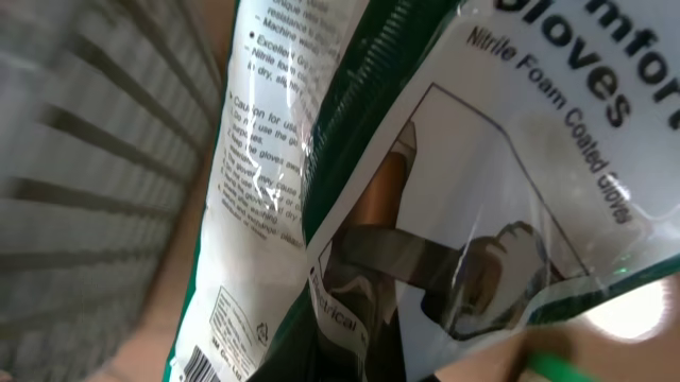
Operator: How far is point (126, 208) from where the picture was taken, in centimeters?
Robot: 25.6 centimeters
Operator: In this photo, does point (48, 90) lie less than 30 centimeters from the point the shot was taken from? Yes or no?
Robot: yes
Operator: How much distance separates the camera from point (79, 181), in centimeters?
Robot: 19.8 centimeters
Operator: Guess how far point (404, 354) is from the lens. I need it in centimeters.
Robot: 6.2 centimeters
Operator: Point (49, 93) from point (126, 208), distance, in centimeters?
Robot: 11.3 centimeters
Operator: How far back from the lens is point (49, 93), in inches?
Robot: 6.4 inches
